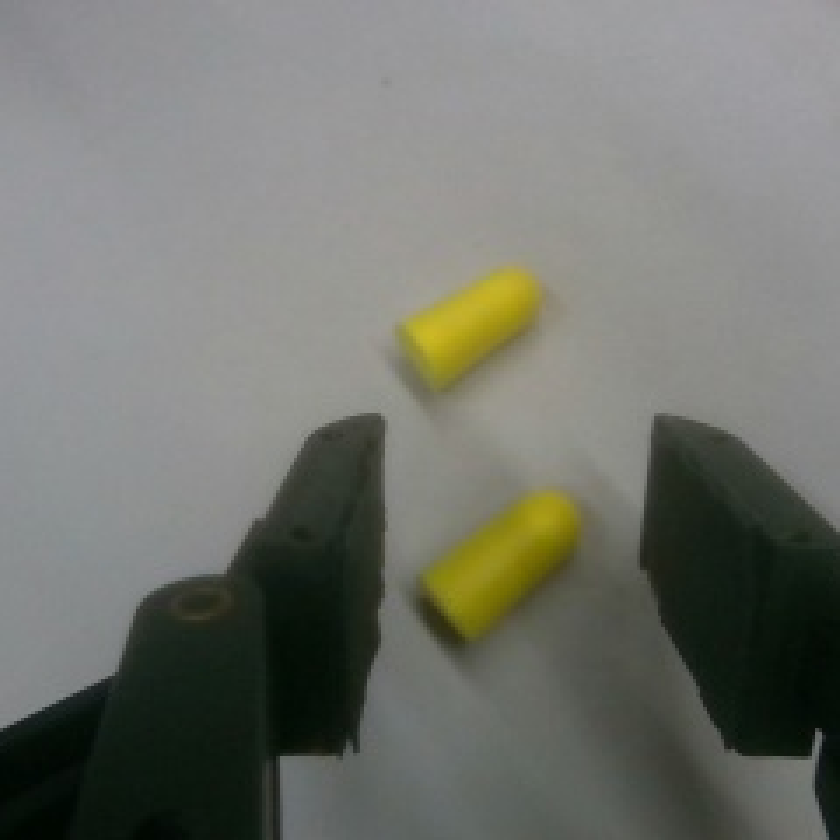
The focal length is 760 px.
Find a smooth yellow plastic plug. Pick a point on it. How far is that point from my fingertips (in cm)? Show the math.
Where the fingertips would meet: pixel (506, 464), depth ≈ 11.2 cm
Smooth yellow plastic plug: pixel (502, 561), depth ≈ 10.6 cm
Forward = object depth - fingertip depth = 10.6 - 11.2 = -0.6 cm
Right of the fingertips ≈ -0.1 cm
Down from the fingertips ≈ 1.3 cm
Straight-line distance = √(forward² + right² + down²) = √((-0.6)² + (-0.1)² + 1.3²) = 1.4 cm
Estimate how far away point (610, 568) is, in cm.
11.5
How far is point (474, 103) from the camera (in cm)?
14.9
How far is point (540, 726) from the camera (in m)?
0.109
